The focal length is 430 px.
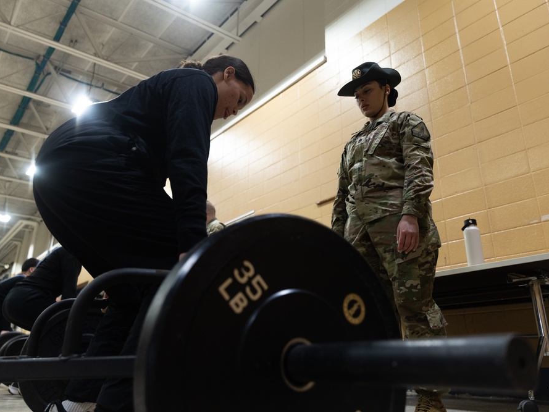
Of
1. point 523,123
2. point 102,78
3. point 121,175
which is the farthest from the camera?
point 102,78

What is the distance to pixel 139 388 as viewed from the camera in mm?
518

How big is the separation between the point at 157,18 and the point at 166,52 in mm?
647

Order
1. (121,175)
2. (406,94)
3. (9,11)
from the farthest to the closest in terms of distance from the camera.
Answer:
(9,11)
(406,94)
(121,175)

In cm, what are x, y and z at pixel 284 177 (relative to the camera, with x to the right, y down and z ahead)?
(10, -29, 450)

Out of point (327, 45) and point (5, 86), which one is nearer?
point (327, 45)

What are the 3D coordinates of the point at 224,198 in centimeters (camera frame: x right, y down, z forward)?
(-62, -9, 541)

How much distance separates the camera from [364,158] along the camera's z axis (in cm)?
199

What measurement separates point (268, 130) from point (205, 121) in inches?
153

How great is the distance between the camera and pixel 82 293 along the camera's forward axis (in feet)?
2.83

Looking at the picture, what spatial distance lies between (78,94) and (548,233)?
733 cm

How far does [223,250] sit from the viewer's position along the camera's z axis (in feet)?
1.97

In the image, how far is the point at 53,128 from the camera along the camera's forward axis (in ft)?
28.4

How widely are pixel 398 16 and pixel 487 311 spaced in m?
2.52

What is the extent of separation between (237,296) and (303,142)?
3874 millimetres

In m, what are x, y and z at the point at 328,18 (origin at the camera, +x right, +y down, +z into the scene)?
(0.57, -1.98, 4.58)

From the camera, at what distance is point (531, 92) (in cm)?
274

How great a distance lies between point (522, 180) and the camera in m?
2.66

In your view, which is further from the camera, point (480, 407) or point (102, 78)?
point (102, 78)

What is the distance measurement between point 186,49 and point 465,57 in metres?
4.71

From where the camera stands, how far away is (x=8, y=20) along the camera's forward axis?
19.5ft

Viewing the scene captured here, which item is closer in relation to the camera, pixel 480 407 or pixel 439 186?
pixel 480 407

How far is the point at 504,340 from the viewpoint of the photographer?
442 mm
